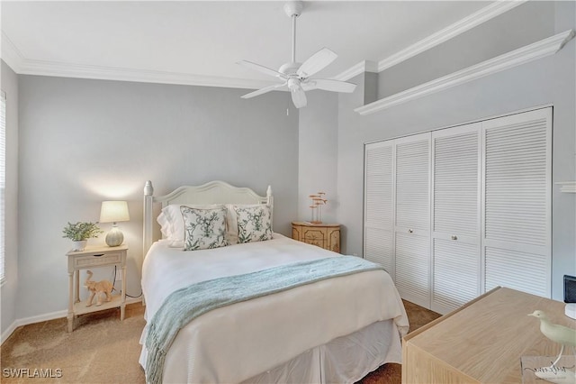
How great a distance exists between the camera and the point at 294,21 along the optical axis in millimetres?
2154

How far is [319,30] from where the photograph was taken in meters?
2.42

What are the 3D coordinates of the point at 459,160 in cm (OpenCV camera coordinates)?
(161, -29, 251)

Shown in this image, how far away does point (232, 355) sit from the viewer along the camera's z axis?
129 cm

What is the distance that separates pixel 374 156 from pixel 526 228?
165 cm

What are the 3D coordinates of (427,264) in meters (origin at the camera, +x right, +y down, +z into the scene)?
(1.46, 0.75, 2.78)

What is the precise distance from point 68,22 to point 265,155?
91.6 inches

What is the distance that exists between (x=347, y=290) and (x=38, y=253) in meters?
3.17

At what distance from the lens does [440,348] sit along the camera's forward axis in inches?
35.6

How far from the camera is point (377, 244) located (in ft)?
10.9

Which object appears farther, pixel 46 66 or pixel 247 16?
pixel 46 66

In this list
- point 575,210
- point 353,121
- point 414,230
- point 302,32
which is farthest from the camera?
point 353,121

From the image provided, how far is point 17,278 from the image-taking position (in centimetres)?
270

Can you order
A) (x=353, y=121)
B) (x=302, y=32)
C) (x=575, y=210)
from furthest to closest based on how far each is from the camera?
(x=353, y=121)
(x=302, y=32)
(x=575, y=210)

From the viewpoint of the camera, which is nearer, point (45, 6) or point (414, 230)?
point (45, 6)

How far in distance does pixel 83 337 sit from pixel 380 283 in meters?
2.62

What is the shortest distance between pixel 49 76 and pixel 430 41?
4.00 metres

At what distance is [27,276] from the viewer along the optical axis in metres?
2.74

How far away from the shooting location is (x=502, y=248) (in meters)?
2.21

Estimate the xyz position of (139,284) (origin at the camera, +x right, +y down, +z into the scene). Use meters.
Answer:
(-1.76, 1.09, 3.16)

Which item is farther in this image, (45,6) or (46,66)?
(46,66)

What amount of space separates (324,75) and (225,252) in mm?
2510

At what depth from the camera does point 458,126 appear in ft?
8.20
